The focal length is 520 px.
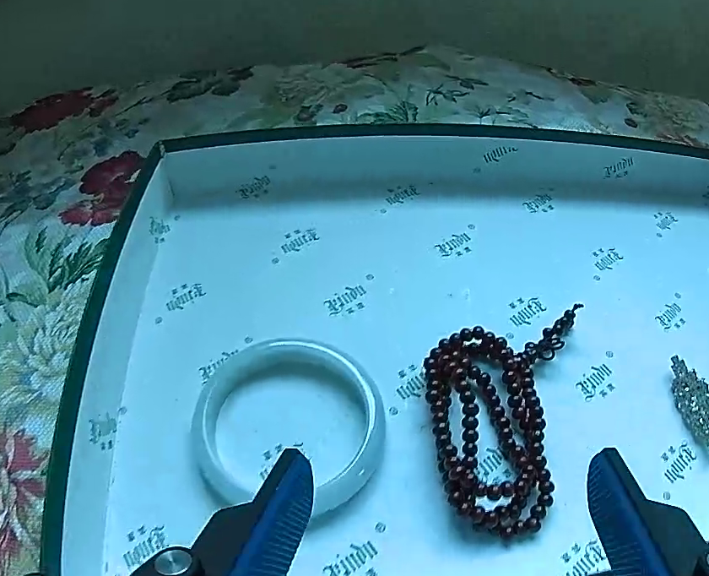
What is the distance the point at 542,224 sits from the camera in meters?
0.251

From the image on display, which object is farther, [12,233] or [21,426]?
[12,233]

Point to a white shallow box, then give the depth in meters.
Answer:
[368,224], 0.252 meters

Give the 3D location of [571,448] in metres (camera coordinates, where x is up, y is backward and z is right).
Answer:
(-0.059, -0.172, 0.079)

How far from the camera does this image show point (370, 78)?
36.0 cm

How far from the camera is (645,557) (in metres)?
0.069

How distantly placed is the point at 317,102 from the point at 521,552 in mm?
306

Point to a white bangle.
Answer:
(288, 424)

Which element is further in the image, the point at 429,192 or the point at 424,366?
the point at 429,192

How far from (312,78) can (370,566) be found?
0.347 metres

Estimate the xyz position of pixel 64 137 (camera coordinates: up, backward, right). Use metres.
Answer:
(0.124, -0.366, -0.241)

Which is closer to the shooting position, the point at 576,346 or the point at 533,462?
the point at 533,462

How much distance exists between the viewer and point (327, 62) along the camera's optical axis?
408 millimetres

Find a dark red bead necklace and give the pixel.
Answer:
[490, 431]

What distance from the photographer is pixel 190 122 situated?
359 mm

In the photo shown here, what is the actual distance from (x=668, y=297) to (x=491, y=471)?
130 mm

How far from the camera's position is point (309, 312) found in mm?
217

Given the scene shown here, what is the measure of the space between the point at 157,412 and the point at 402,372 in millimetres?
97

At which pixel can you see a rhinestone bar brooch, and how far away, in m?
[695,403], 0.173 m

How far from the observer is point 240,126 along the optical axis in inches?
13.63

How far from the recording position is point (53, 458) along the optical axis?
0.462 ft
